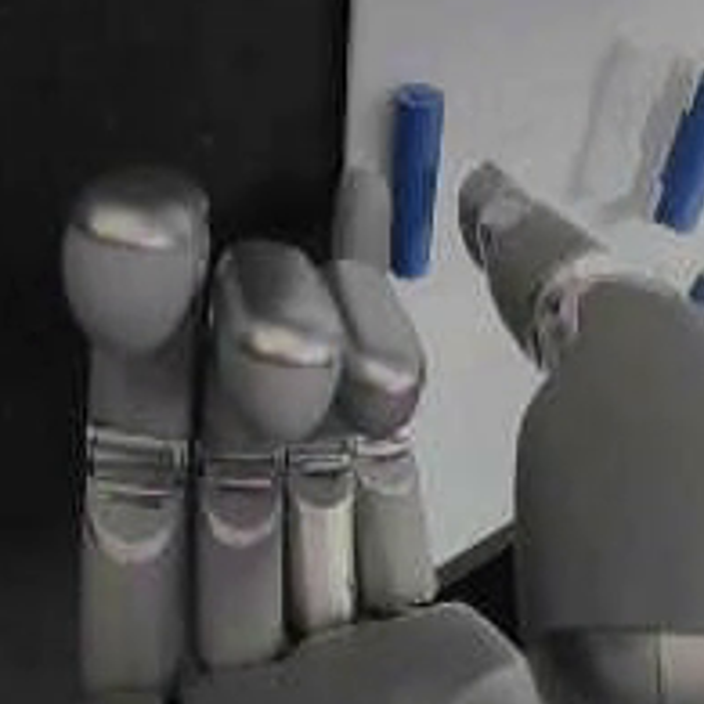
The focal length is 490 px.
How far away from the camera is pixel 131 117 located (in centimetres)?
11.6

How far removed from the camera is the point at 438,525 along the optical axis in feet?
1.022

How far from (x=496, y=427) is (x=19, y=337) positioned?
0.781 ft

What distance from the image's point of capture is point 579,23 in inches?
5.50

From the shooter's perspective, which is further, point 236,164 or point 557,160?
point 557,160

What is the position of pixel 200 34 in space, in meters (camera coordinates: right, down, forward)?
(-0.040, -0.063, 0.111)

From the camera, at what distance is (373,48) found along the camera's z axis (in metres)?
0.124

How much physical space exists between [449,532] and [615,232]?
0.665 feet

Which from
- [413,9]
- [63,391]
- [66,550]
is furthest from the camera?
[66,550]

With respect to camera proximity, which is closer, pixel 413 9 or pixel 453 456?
pixel 413 9

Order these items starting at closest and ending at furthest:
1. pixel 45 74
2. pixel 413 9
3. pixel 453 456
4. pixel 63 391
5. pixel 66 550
pixel 45 74, pixel 413 9, pixel 63 391, pixel 66 550, pixel 453 456

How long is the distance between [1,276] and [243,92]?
0.271 ft

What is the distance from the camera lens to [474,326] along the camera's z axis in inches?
8.30

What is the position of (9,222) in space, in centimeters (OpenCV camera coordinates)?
(-9.6, -2.7, 11.6)

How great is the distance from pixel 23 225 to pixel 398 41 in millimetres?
113

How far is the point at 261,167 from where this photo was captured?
13.9 cm

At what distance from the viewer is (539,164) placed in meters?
0.171

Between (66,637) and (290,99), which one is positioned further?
(66,637)

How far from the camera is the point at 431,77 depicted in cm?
13.6

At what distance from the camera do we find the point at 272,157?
138 mm

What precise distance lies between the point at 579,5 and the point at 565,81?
0.023m

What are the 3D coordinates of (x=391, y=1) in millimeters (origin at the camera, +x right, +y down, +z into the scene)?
(9, -76, 118)
